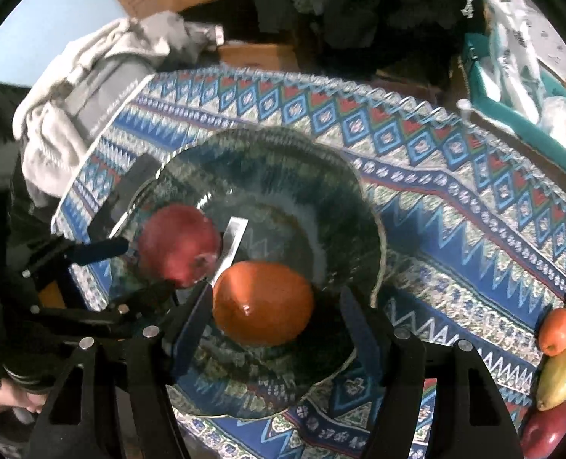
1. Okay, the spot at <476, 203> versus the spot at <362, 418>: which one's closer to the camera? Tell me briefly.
Going with the spot at <362, 418>.
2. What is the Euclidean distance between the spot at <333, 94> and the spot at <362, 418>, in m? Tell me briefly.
I'd say 0.302 m.
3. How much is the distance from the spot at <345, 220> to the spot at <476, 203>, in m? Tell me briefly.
0.120 m
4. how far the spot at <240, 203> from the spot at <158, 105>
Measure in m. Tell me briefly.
About 0.266 m apart.
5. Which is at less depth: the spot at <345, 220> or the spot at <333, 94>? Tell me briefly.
Should be the spot at <345, 220>.
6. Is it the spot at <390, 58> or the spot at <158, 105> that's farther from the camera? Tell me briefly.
The spot at <390, 58> is the more distant one.
